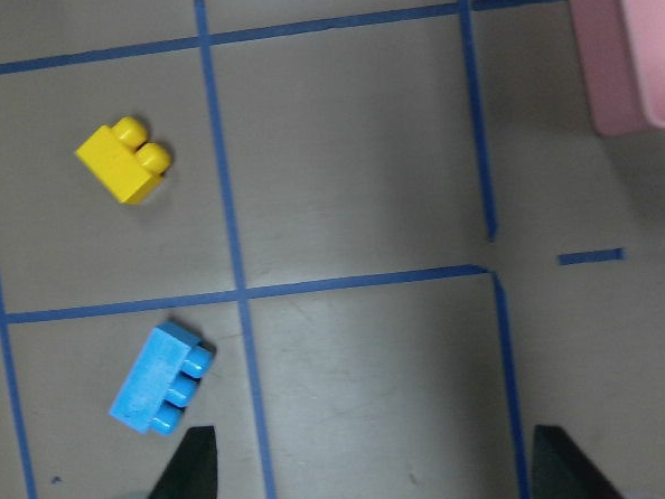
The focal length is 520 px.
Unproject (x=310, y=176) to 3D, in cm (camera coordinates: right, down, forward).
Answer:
(-2.0, -6.8, 48.4)

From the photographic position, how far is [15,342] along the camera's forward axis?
1.675 feet

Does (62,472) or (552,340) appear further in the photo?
(62,472)

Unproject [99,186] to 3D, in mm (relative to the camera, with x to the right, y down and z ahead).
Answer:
(-222, -60, 497)

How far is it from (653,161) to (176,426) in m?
0.509

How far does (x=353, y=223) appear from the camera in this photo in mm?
484

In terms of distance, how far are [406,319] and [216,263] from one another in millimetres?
187

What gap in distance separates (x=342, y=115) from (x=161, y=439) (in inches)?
14.01

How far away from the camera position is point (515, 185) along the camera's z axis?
0.474 meters

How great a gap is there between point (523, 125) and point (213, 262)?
1.030 ft

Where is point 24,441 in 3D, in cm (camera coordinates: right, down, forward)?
(-30.6, 19.0, 51.6)

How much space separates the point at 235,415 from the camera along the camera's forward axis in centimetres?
50.2

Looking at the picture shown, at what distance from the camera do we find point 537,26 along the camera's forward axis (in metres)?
0.465

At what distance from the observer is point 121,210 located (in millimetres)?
497

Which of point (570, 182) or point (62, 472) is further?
point (62, 472)

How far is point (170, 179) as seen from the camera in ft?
1.616

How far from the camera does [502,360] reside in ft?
1.584

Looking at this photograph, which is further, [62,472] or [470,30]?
[62,472]

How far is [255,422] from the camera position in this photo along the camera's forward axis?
50.1 cm

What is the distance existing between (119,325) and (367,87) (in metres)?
0.327

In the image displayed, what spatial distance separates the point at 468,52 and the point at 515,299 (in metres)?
0.230
